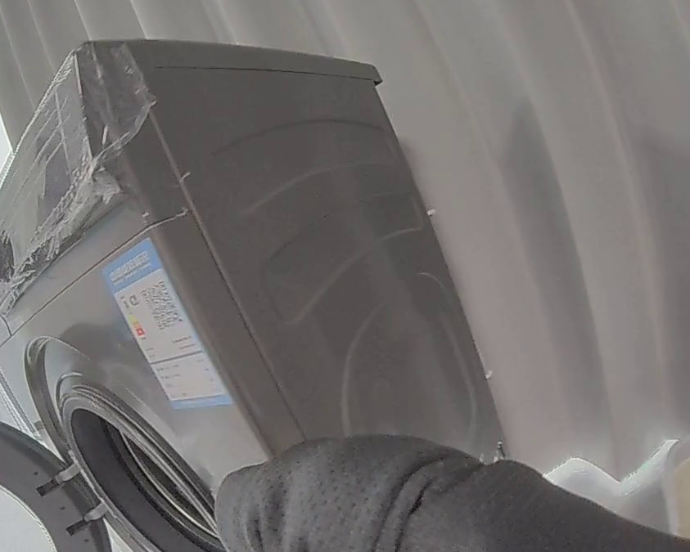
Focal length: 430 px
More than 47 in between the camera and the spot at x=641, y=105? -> no
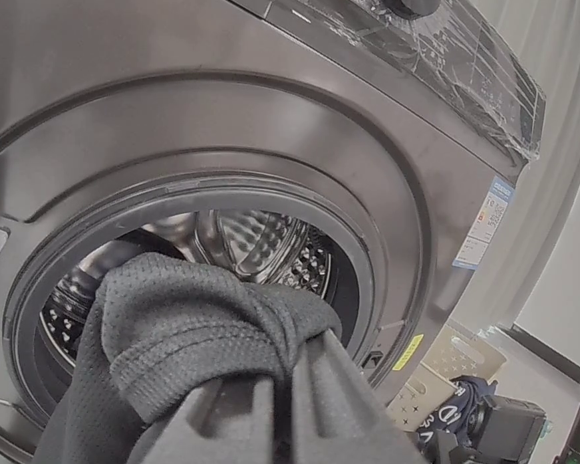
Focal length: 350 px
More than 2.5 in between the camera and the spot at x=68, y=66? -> yes
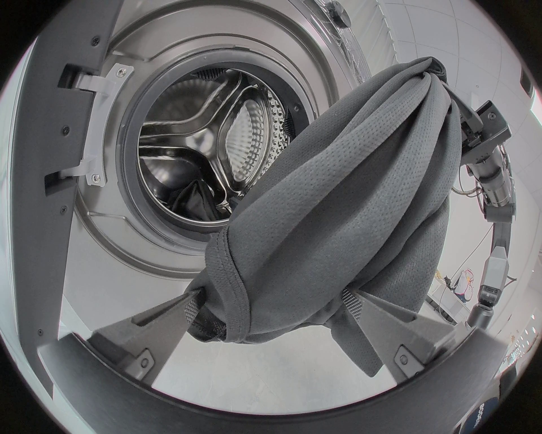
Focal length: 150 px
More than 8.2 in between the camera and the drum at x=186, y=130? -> yes
